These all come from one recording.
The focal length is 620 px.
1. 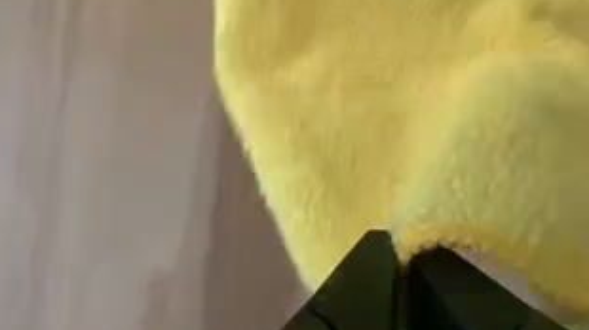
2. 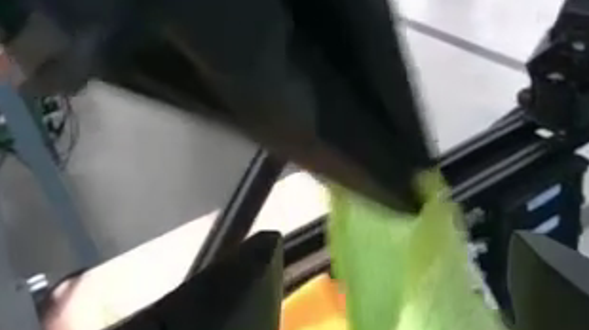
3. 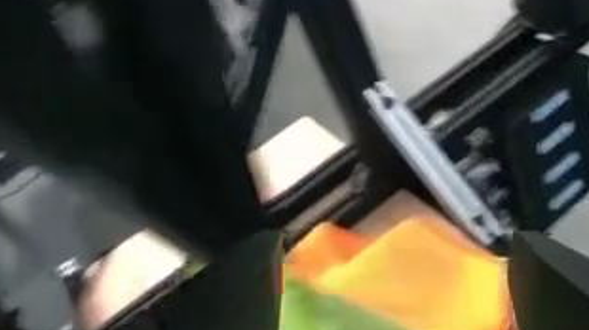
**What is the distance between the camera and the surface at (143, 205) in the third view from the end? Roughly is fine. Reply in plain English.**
Its depth is about 287 mm.

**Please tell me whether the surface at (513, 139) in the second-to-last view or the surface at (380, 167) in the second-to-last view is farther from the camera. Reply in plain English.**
The farther one is the surface at (513, 139) in the second-to-last view.

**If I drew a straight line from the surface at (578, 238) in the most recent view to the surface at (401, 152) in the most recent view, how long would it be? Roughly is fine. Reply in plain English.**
About 1107 mm, straight-line.

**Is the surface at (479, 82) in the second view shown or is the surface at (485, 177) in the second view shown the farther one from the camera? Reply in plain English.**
the surface at (479, 82) in the second view shown

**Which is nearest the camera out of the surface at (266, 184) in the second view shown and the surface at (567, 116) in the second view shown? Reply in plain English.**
The surface at (266, 184) in the second view shown sits closer.

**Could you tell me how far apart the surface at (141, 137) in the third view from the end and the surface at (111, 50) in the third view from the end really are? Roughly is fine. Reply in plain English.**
approx 39 mm

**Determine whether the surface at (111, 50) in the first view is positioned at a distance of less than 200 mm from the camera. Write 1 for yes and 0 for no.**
0

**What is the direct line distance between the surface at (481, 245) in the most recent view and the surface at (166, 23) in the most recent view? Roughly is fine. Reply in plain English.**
roughly 404 mm

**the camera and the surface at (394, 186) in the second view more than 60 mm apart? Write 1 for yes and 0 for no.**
1

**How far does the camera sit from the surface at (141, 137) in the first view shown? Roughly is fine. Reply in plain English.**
I'd estimate 278 mm.

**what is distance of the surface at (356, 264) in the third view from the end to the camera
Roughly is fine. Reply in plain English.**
I'd say 89 mm.

